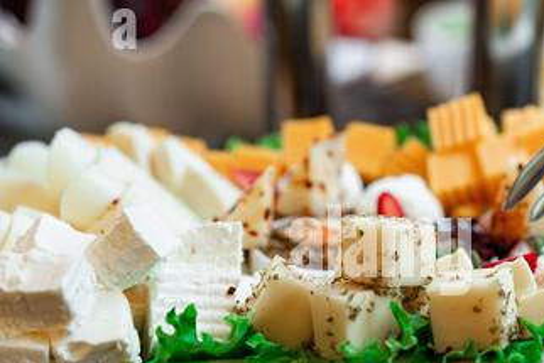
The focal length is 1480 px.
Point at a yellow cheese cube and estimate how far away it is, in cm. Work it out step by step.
Pixel: (369, 147)
Edges: (367, 124), (372, 179)
Apparent size = √((372 - 367)² + (179 - 124)²) = 55 px
Physical size ≈ 2.1 cm
Distance from the camera = focal length · physical size / apparent size = 1480 · 2.1 / 55 = 56.5 cm
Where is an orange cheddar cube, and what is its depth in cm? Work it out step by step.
Pixel: (460, 122)
Edges: (431, 132), (487, 113)
Apparent size = √((487 - 431)² + (132 - 113)²) = 59 px
Physical size ≈ 2.0 cm
Distance from the camera = focal length · physical size / apparent size = 1480 · 2.0 / 59 = 50.2 cm
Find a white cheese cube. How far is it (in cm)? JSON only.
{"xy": [98, 343], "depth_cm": 37.8}
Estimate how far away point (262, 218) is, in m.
0.461
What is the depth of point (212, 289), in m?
0.417
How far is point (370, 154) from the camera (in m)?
0.545
